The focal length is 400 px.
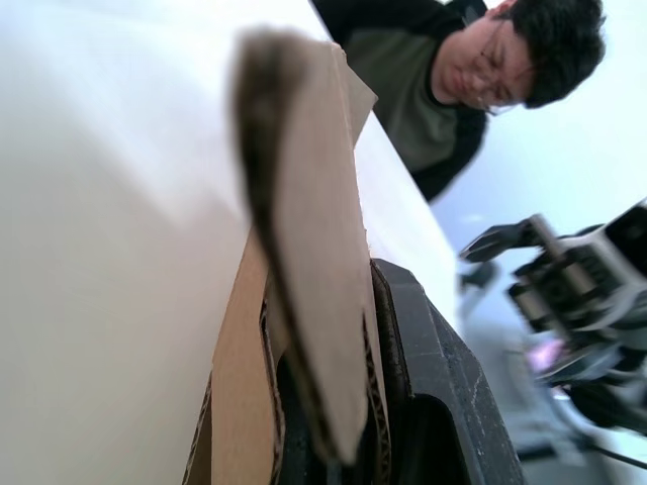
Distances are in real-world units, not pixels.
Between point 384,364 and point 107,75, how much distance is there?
0.176 metres

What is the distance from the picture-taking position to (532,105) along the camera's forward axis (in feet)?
2.547

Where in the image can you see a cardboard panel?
(313, 303)

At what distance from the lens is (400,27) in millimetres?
836

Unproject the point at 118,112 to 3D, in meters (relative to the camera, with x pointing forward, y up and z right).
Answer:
(0.167, 0.054, -0.087)

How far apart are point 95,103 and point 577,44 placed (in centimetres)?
82.3

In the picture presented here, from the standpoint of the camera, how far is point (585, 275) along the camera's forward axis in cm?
23.1

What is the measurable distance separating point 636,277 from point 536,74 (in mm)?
652

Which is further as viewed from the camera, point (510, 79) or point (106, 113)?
point (510, 79)

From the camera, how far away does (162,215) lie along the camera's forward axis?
0.523 feet

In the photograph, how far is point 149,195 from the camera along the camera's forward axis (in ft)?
0.520

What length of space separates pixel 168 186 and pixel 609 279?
242mm

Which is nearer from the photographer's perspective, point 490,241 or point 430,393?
point 430,393

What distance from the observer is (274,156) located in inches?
2.48

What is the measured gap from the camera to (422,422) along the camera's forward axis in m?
0.057

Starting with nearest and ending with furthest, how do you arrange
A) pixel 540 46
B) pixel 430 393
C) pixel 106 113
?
pixel 430 393 < pixel 106 113 < pixel 540 46

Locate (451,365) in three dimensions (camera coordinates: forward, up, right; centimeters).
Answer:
(6.2, -2.0, 2.0)

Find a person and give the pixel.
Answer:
(454, 82)

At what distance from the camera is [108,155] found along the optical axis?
0.499 feet
